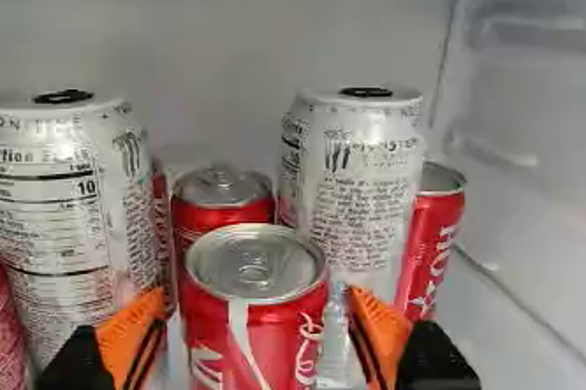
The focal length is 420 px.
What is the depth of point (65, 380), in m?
0.116
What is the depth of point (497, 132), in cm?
30.5
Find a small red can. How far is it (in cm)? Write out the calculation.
Position in the image: (217, 194)
Edges: (173, 228), (266, 177)
Size in pixels = √((266 − 173)² + (228 − 177)²) = 106 px
True size ≈ 5.6 cm
Distance = focal length × true size ÷ size in pixels = 420 × 5.6 ÷ 106 = 22.2 cm
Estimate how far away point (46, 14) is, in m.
0.273
